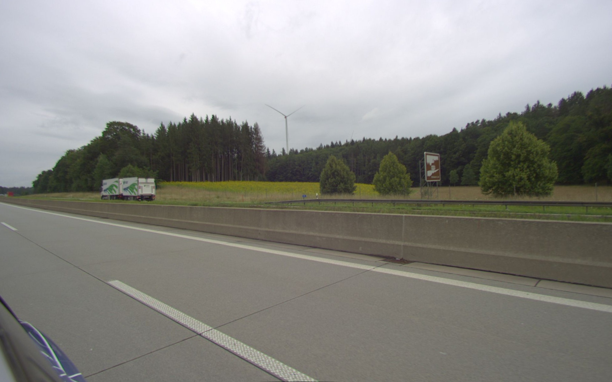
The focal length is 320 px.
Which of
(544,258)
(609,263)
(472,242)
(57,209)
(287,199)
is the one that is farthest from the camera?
(287,199)

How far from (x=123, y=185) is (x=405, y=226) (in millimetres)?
54804

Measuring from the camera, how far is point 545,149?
28465 mm

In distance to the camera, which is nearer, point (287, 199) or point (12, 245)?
point (12, 245)

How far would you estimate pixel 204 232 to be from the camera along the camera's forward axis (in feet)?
41.4

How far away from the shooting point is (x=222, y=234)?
11823 millimetres

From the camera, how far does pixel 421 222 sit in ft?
22.7

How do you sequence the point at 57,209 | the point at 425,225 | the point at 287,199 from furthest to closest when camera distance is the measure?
the point at 287,199, the point at 57,209, the point at 425,225

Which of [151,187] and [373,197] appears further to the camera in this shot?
[151,187]

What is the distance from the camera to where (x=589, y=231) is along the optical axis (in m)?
5.11

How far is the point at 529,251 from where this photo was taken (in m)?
5.60

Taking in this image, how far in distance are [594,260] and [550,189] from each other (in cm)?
2854

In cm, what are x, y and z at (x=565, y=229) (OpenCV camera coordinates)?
(440, 64, 529)

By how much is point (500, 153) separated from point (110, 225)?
32.0 meters

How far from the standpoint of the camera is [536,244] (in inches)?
217

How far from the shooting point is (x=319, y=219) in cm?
882

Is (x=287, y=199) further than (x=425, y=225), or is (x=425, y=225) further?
(x=287, y=199)

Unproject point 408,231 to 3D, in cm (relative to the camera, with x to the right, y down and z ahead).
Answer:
(238, 91, 708)

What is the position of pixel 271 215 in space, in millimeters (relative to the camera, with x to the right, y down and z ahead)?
(-944, 793, 10170)

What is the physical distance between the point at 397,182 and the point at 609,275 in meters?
34.2

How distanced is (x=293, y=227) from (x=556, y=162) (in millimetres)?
30630

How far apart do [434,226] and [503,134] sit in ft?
97.1

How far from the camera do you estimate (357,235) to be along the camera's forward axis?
7.97 metres
